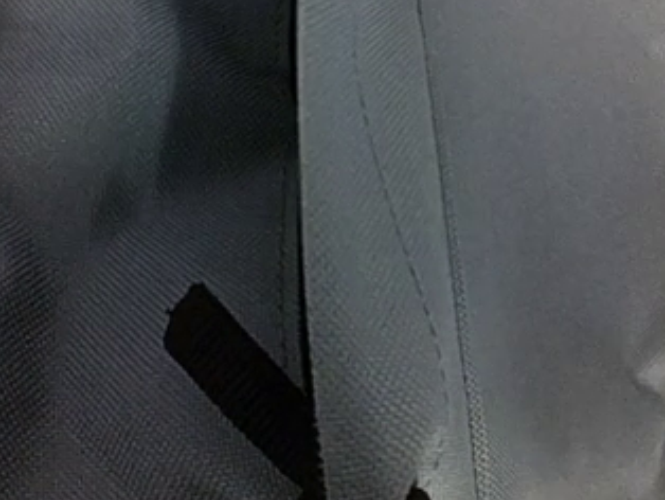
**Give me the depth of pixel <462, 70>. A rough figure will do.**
Maybe 0.18m.

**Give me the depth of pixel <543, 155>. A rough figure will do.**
Maybe 0.19m.

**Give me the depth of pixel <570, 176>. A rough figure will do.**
Maybe 0.19m.

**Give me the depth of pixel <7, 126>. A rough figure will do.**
Maybe 0.15m.

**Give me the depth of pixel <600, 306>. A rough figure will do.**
Maybe 0.20m.

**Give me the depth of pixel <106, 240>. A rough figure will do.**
Maybe 0.16m.

